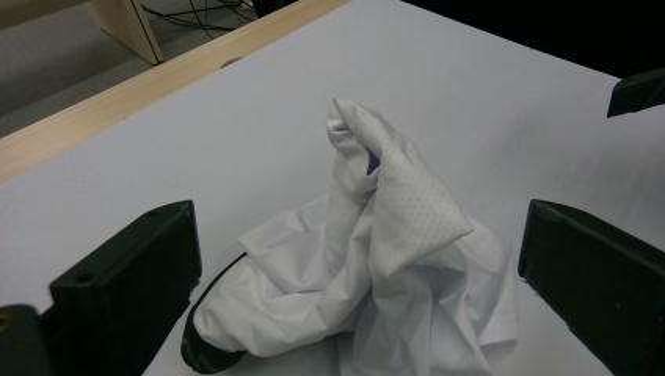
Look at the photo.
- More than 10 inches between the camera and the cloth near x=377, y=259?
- No
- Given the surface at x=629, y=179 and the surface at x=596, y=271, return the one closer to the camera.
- The surface at x=596, y=271
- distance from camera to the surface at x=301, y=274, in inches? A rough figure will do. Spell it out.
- Seven inches
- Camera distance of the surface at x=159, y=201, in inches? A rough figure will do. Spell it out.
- Eleven inches
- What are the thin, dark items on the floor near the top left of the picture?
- They appear to be cables.
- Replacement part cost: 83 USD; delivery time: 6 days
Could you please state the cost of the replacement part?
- The replacement part costs 83 USD.
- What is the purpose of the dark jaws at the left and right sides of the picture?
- Gripping and holding objects.
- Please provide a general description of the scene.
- A crumpled white fabric item with a dark edge rests on a pale tabletop, with part of it standing up in a peak. Dark gripper jaws appear on both sides of the picture. A wooden edge borders the table, and some dark cables are visible on the floor in the background.
